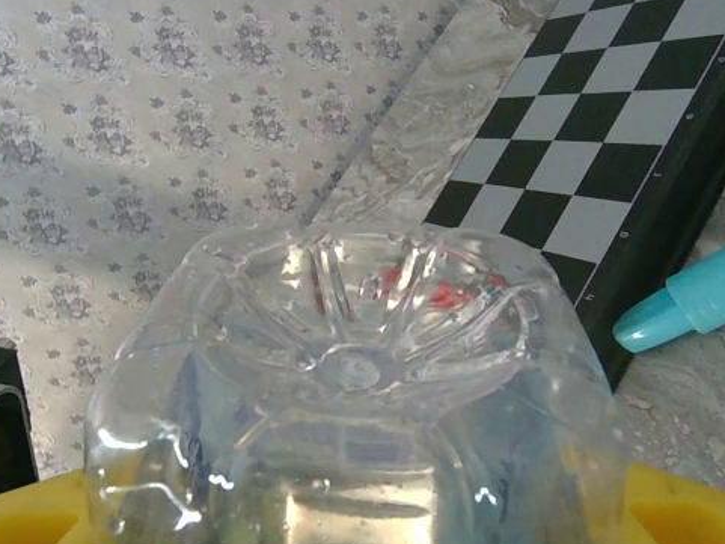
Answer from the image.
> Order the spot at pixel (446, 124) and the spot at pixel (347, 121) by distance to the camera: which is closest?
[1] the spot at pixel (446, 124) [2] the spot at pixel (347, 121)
[1] the spot at pixel (446, 124)
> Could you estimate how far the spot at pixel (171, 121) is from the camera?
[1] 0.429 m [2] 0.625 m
[2] 0.625 m
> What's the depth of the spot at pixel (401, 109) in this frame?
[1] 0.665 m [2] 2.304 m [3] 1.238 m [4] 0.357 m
[1] 0.665 m
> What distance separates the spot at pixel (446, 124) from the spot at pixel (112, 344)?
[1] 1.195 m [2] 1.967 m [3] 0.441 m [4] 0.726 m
[3] 0.441 m
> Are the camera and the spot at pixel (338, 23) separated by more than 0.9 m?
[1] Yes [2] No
[2] No
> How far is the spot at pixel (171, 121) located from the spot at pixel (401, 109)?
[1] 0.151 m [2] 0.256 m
[2] 0.256 m
